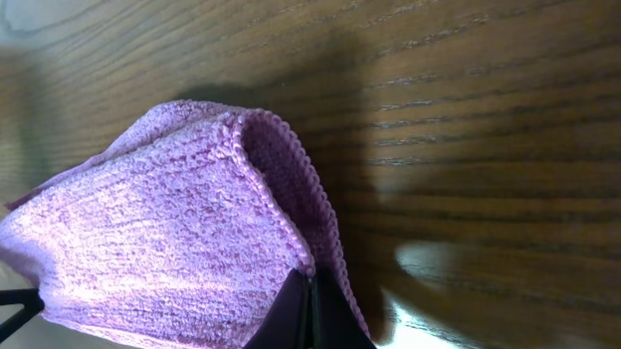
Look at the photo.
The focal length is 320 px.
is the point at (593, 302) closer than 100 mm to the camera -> Yes.
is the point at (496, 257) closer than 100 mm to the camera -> Yes.
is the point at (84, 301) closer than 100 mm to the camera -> No.
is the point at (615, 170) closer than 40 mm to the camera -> No.
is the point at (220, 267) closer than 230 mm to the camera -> Yes.
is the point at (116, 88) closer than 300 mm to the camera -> Yes.
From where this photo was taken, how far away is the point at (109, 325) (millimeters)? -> Roughly 188 mm.
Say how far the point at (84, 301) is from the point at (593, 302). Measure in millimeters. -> Roughly 259 mm.
